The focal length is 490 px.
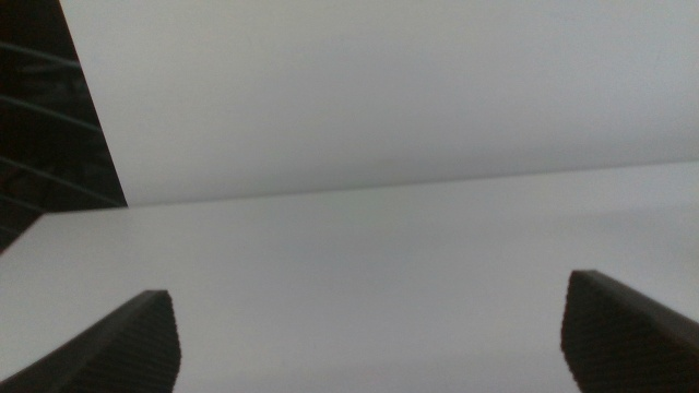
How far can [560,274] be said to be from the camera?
43.2cm

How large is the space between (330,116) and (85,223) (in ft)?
1.03

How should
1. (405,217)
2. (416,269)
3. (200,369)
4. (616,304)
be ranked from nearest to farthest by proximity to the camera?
(616,304) < (200,369) < (416,269) < (405,217)

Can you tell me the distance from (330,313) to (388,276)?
0.07 m

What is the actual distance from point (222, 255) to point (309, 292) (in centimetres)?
11.3

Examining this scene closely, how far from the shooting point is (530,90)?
1.957 feet

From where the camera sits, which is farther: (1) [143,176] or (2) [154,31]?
(1) [143,176]

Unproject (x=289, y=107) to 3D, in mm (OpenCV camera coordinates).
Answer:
(-79, -111, 598)

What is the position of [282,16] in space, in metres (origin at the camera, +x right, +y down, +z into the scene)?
(-0.081, -0.202, 0.551)

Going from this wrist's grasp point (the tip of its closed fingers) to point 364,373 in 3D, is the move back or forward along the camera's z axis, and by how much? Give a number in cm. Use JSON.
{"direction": "forward", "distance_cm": 23.6}

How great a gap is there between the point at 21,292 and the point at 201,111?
0.27 m

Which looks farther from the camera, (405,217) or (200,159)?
(200,159)

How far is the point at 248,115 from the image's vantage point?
23.63 inches

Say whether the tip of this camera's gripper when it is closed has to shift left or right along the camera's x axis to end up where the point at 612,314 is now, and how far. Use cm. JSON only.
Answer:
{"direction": "right", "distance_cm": 4.7}

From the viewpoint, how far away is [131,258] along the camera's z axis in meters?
0.51

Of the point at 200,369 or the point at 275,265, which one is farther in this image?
the point at 275,265

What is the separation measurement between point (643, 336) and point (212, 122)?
0.57 metres

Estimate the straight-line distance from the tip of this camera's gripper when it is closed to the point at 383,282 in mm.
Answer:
324

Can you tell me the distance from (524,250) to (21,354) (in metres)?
0.44

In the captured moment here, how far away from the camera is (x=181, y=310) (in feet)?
1.40

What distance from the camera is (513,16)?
1.831ft

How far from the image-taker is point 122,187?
2.092 ft

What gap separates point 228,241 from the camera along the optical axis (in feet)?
1.71

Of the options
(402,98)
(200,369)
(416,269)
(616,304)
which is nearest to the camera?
(616,304)

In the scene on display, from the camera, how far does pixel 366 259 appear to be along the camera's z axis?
1.553ft

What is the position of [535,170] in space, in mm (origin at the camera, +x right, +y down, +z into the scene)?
(235, -37, 645)

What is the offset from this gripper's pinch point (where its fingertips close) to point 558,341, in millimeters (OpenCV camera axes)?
(146, 76, 245)
